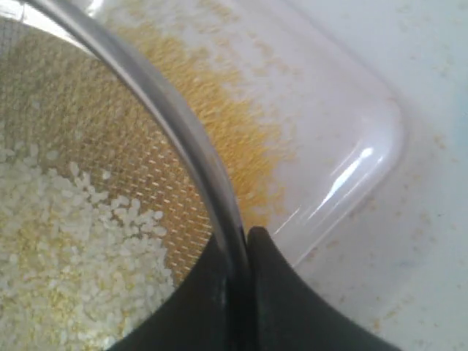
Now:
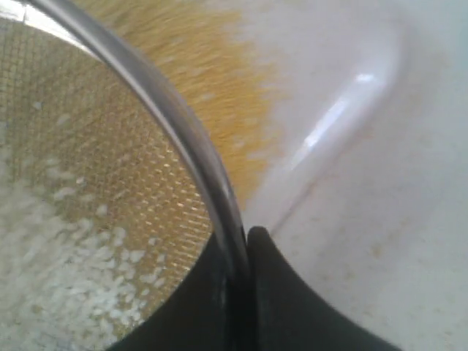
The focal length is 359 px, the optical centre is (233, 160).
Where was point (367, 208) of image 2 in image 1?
[368, 282]
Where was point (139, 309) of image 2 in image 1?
out of view
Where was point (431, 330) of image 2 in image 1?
out of view
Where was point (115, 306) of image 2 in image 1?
out of view
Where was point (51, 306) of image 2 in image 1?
out of view
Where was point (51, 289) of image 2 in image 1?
out of view
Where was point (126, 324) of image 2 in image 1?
out of view
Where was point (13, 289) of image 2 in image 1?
out of view
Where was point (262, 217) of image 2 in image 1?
hidden
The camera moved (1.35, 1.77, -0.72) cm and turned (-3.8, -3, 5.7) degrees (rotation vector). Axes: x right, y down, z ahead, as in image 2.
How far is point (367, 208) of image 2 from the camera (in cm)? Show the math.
In image 1: (368, 282)
Lens distortion: small
Without the rotation = (368, 282) rotated by (3.8, 3, -5.7) degrees = (397, 244)
Parallax in y = 244 - 208 = 36 px
Pixels from centre = 244 - 160 = 84 px
Depth = (focal length × move down - pixels from centre × move ahead) / parallax = (359 × 1.77 - 84 × (-0.72)) / 36 = (635.43 - (-60.48)) / 36 = 695.91 / 36 = 19.3 cm
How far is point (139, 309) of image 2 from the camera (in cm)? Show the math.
In image 1: out of view, so can't triangulate
Estimated depth ≈ 14.3 cm
